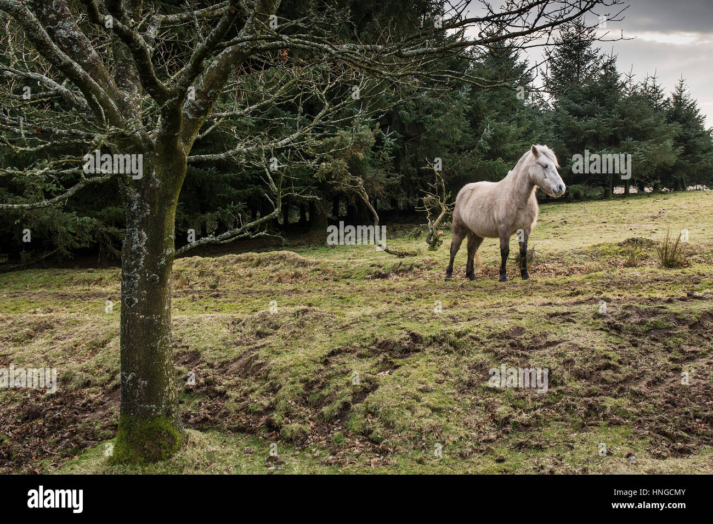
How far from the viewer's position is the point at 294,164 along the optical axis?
6668 millimetres

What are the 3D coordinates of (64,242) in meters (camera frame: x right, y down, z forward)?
(-9.11, -0.62, 15.24)

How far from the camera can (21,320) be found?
8.97 meters

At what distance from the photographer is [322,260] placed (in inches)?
510

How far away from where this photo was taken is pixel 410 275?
35.7 feet

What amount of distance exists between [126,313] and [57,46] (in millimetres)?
2394

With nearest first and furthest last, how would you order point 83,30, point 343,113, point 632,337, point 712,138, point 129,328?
point 129,328 < point 632,337 < point 83,30 < point 343,113 < point 712,138

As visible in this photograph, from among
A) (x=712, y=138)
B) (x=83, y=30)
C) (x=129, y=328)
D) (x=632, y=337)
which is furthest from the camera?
(x=712, y=138)

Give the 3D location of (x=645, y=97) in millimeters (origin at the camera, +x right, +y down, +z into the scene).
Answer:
(17010, -9693, 28734)

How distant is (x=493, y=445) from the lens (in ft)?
14.8

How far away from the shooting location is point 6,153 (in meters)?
14.0

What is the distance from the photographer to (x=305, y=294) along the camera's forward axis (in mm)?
9625

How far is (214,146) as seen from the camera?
17.6 meters

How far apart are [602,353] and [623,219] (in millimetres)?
13739

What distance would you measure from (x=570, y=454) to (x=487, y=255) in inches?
315

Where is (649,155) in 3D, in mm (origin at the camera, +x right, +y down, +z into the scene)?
(15334, -5566, 25516)

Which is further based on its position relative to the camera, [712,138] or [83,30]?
[712,138]

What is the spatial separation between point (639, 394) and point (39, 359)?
8048mm

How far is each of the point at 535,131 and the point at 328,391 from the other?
2835cm

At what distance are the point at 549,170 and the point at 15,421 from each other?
28.2 feet

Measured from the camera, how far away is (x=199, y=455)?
472 centimetres
